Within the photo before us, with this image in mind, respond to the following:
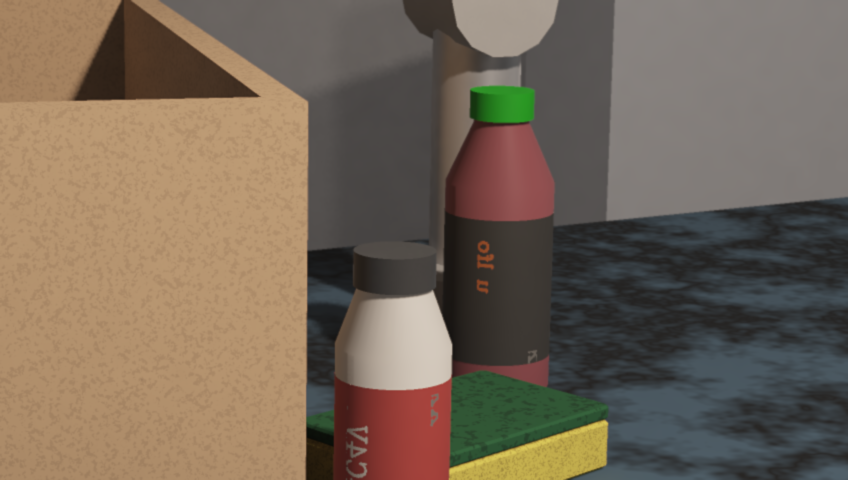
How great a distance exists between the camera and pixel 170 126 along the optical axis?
69.2 cm

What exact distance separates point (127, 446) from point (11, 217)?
0.091 m

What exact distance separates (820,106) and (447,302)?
1.539 metres

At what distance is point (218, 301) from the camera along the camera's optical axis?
0.710m

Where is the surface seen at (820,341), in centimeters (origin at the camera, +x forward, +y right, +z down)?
(106.6, 20.7, 5.3)

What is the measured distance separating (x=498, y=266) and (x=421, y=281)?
0.219m

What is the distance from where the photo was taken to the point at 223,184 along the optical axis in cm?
70.2

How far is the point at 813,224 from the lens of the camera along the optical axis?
53.68 inches

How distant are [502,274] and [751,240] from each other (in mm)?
406

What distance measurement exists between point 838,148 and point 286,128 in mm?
1825

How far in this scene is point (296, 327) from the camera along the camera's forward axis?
71.9cm

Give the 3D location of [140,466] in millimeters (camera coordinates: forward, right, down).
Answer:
(715, -99, 79)

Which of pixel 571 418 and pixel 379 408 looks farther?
pixel 571 418

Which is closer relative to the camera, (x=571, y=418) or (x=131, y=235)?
(x=131, y=235)

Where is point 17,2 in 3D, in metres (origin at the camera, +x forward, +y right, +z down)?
(1.050, -0.209, -0.122)

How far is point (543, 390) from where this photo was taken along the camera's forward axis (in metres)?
0.868

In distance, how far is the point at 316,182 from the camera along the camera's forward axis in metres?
3.953

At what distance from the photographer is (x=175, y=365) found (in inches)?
27.97

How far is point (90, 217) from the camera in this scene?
69.2 centimetres

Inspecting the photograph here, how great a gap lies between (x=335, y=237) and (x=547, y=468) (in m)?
3.134

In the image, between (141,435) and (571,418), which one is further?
(571,418)
